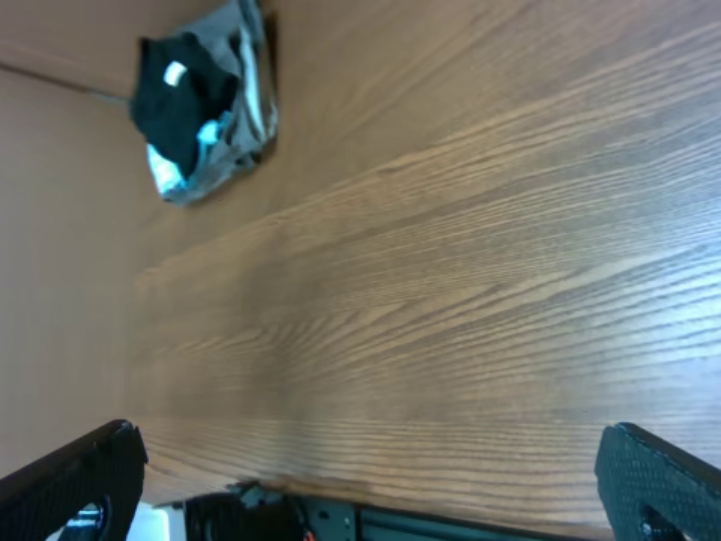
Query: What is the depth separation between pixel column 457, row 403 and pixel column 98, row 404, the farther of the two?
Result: ~48.5 centimeters
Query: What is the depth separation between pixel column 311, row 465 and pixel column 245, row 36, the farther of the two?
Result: ~13.4 centimeters
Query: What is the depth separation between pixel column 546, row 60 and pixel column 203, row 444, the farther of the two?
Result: ~30.4 centimeters
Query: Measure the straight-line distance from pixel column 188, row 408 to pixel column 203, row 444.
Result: ~7.5 centimeters
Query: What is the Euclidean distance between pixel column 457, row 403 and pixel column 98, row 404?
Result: ~77.7 centimeters
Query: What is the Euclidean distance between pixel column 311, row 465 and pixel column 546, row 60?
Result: ~49.7 centimeters
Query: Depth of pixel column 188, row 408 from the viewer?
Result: ~79.2 centimeters
